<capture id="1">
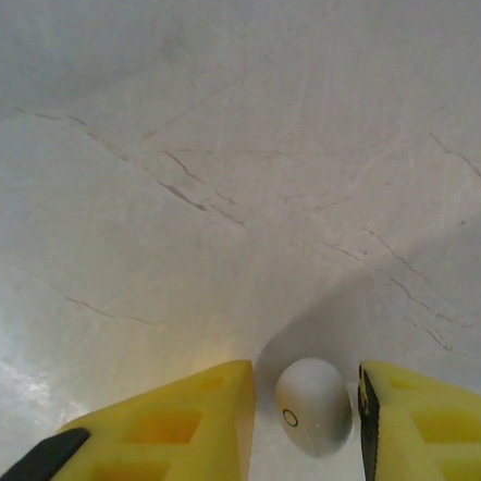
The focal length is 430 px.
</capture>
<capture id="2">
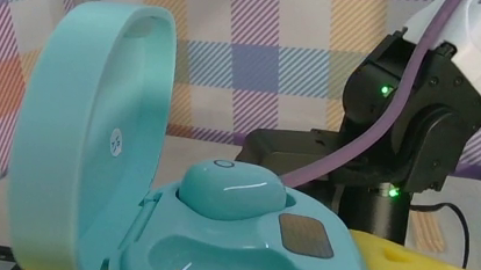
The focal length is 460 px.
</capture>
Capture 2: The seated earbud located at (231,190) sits 8 cm from the camera.
